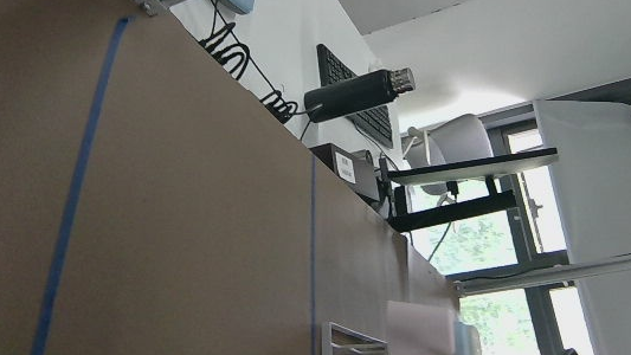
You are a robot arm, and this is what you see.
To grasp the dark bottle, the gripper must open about 6 centimetres.
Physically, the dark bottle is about 21 centimetres in length.
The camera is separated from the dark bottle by 102 centimetres.
